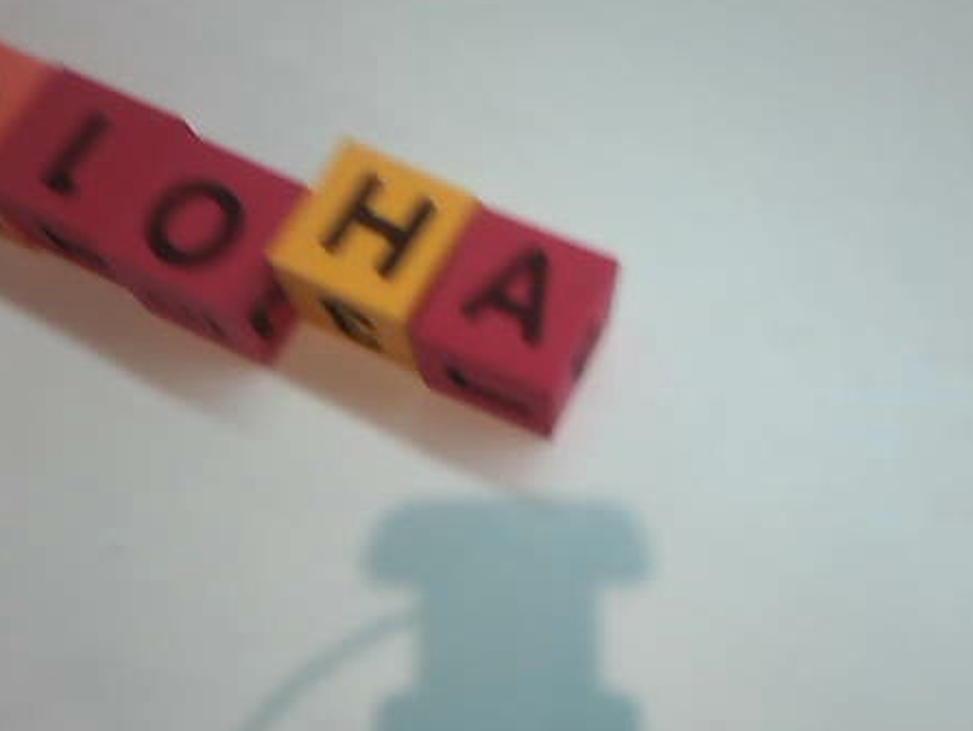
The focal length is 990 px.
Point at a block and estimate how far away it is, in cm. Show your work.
Pixel: (365, 245)
Edges: (332, 327), (406, 165)
Span in the image = √((406 - 332)² + (327 - 165)²) = 178 px
True span ≈ 6.0 cm
Distance from the camera = focal length × true span / span in the image = 990 × 6.0 / 178 = 33.4 cm
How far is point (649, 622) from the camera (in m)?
0.326
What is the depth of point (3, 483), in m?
0.343
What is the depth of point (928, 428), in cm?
34.6
